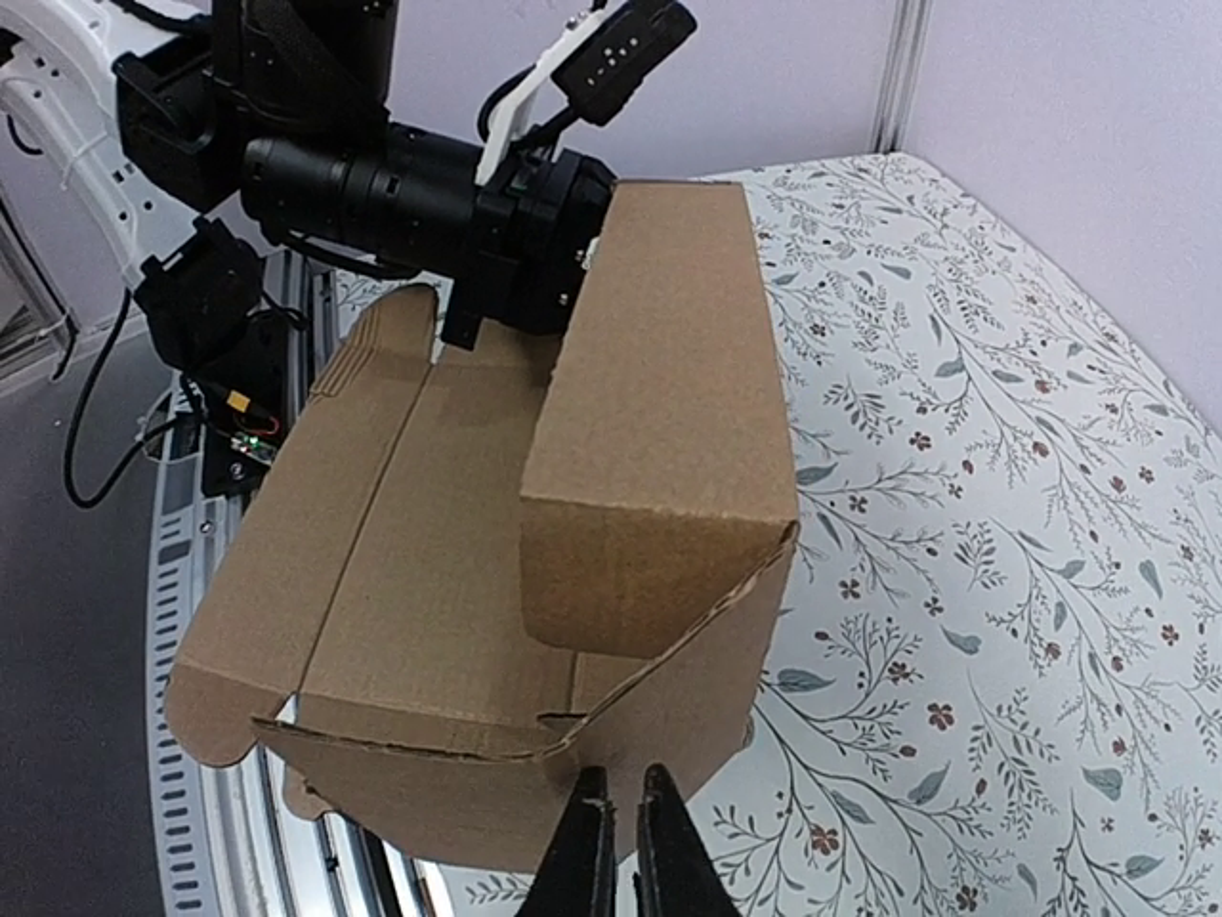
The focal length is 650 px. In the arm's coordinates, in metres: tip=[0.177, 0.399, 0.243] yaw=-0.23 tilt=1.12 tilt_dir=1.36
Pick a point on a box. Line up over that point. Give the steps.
Box: at (587, 495)
Where the gripper would land: (637, 866)
Gap right in the image ≈ -0.004 m
Gap up in the image ≈ 0.045 m
Image right, in the arm's axes = (cos(yaw), sin(yaw)) = (cos(-0.23), sin(-0.23)) = (0.974, -0.228)
Image up, in the arm's axes = (-sin(yaw), cos(yaw)) = (0.228, 0.974)
Move = gap right * image right + gap up * image up = -0.004 * (0.974, -0.228) + 0.045 * (0.228, 0.974) = (0.006, 0.045) m
Target = tip + move = (0.177, 0.399) + (0.006, 0.045) = (0.183, 0.444) m
Length of the move = sqrt(0.006^2 + 0.045^2) = 0.045 m
Lined up before moving (within 0.02 m)? 0.045 >= 0.02, so no
